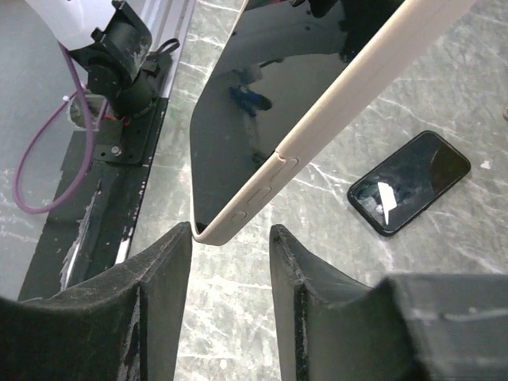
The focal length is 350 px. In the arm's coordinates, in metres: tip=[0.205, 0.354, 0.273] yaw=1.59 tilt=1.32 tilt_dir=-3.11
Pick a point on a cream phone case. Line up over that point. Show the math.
Cream phone case: at (424, 17)
Where the gripper would land: (231, 232)
Offset right in the picture ≈ 0.046 m
Offset up in the picture ≈ 0.007 m
Picture right, in the arm's axes = (cos(yaw), sin(yaw)) = (cos(1.59), sin(1.59)) = (-0.019, 1.000)
Picture up, in the arm's axes = (-sin(yaw), cos(yaw)) = (-1.000, -0.019)
Move = offset right × picture right + offset up × picture up = 0.046 × (-0.019, 1.000) + 0.007 × (-1.000, -0.019) = (-0.008, 0.046) m
New position = tip + move = (0.205, 0.354) + (-0.008, 0.046) = (0.197, 0.400) m
Distance to move = √((-0.008)² + 0.046²) = 0.047 m
Already lined up (within 0.02 m)? 0.047 ≥ 0.02, so no
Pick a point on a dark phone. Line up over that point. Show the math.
Dark phone: at (402, 186)
Where the gripper would land: (231, 232)
Offset right in the picture ≈ 0.182 m
Offset up in the picture ≈ 0.137 m
Picture right, in the arm's axes = (cos(yaw), sin(yaw)) = (cos(1.59), sin(1.59)) = (-0.019, 1.000)
Picture up, in the arm's axes = (-sin(yaw), cos(yaw)) = (-1.000, -0.019)
Move = offset right × picture right + offset up × picture up = 0.182 × (-0.019, 1.000) + 0.137 × (-1.000, -0.019) = (-0.140, 0.179) m
New position = tip + move = (0.205, 0.354) + (-0.140, 0.179) = (0.065, 0.533) m
Distance to move = √((-0.140)² + 0.179²) = 0.227 m
Already lined up (within 0.02 m)? 0.227 ≥ 0.02, so no
